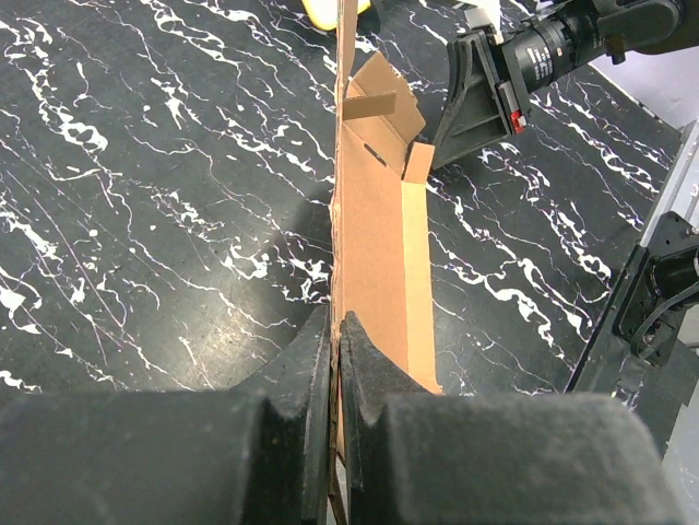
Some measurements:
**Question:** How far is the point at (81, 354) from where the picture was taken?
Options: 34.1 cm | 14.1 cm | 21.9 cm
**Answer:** 34.1 cm

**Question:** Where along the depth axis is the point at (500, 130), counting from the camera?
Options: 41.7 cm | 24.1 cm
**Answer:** 41.7 cm

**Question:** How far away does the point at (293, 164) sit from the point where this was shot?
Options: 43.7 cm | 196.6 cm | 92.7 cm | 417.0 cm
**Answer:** 43.7 cm

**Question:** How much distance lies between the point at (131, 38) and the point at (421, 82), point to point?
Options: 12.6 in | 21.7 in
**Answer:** 12.6 in

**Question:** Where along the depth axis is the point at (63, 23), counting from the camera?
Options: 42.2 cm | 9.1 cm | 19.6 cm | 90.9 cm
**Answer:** 42.2 cm

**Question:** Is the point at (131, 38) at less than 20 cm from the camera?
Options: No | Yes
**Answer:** No

